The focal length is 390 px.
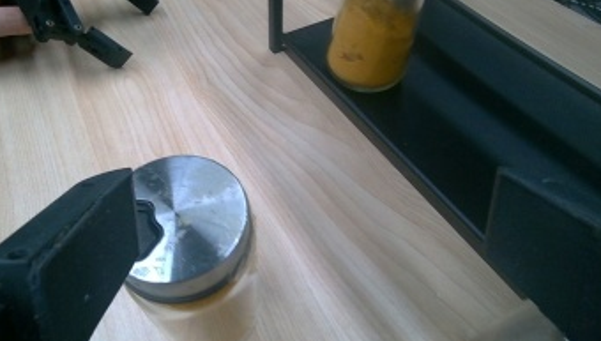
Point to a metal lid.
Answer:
[191, 253]

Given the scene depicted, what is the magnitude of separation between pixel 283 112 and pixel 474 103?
163mm

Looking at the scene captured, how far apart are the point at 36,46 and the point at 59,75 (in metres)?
0.061

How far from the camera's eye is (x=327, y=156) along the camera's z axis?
30.8 centimetres

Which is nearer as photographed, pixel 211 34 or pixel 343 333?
pixel 343 333

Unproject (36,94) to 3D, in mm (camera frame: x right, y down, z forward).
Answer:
(-238, -68, 326)

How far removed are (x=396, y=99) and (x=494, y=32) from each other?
16.4 cm

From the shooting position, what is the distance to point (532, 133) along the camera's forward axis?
1.053 feet

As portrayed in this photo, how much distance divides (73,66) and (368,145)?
0.288 meters

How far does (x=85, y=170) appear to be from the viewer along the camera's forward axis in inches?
11.12

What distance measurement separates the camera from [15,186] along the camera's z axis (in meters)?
0.273

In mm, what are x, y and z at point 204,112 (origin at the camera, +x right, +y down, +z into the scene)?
(-84, -51, 326)

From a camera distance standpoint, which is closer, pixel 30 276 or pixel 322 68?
pixel 30 276

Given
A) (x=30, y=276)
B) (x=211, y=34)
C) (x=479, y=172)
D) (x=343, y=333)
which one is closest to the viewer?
(x=30, y=276)

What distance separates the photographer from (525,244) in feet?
0.255

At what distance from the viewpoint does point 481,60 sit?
1.240 ft

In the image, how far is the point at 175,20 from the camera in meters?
0.408

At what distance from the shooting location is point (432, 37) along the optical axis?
0.396m
